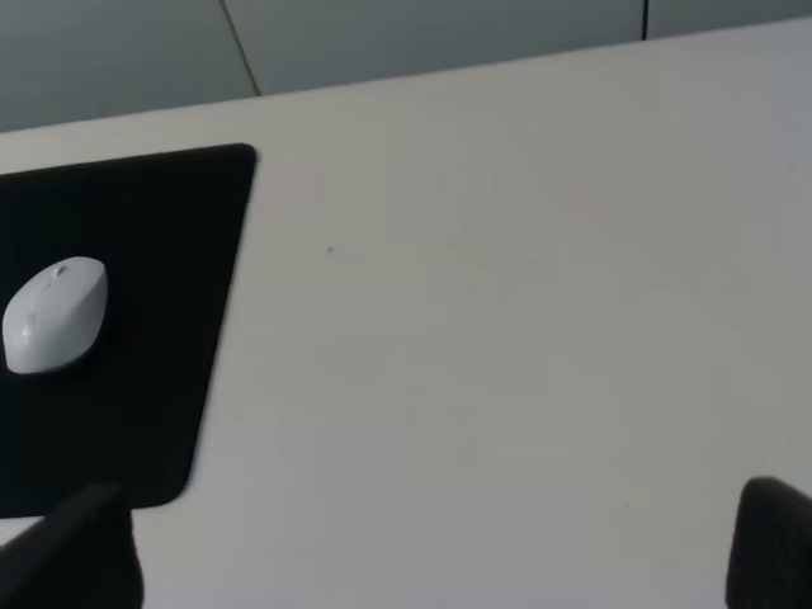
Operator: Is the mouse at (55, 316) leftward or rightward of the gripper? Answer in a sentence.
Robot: To bring the tool in line with the mouse at (55, 316), nudge it left.
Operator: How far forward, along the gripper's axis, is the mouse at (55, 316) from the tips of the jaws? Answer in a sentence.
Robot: Counting only the direction the gripper points, the mouse at (55, 316) is ahead of the jaw tips by 36.0 cm.
